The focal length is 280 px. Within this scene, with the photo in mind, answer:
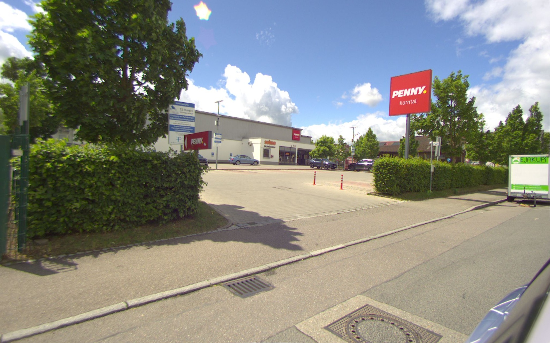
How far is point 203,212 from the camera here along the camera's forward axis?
23.6ft

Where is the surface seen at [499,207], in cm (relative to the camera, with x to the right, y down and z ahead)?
(953, 157, 1189)

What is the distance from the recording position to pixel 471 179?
2052cm

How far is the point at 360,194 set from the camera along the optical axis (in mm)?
12875

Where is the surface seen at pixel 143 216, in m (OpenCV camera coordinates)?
(-2.72, 1.00, 6.05)

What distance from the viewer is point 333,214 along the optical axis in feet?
27.9

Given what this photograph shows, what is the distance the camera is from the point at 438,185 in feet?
53.5

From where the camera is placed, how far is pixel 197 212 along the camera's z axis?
680cm

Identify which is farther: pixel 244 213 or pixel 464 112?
pixel 464 112

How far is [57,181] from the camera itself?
485 cm

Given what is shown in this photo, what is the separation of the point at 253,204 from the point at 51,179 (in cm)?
534

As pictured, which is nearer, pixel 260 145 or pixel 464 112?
pixel 464 112

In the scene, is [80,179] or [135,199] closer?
[80,179]

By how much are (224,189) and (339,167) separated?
30013 millimetres

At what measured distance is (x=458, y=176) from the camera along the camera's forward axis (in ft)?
58.9

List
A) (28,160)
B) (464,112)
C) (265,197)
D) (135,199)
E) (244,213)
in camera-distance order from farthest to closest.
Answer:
(464,112) → (265,197) → (244,213) → (135,199) → (28,160)

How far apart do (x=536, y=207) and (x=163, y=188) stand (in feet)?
48.3

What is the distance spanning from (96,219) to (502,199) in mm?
17376

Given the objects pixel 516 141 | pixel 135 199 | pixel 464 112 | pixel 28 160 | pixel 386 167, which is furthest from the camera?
pixel 516 141

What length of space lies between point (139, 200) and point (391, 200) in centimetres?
962

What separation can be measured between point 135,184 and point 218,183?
7.31 meters

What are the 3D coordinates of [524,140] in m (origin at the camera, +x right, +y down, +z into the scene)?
(29.20, -3.04, 32.78)

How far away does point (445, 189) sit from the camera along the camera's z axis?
53.0 feet
